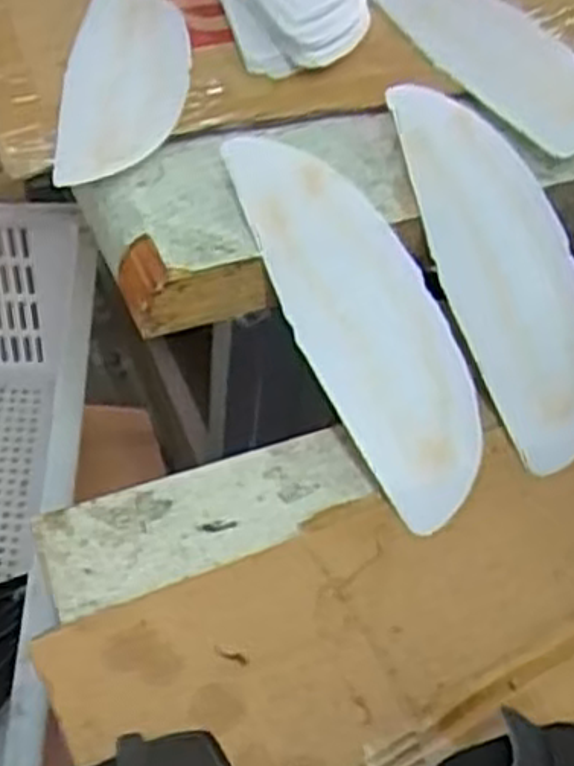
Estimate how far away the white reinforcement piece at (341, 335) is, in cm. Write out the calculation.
Opposite edges: (240, 135), (452, 518)
Actual size ~ 21.5 cm
Size in pixels = sqrt((452 - 240)**2 + (518 - 135)**2) = 438 px
Focal length ~ 1010 px
Distance = focal length * actual size / size in pixels = 1010 * 21.5 / 438 = 49.6 cm
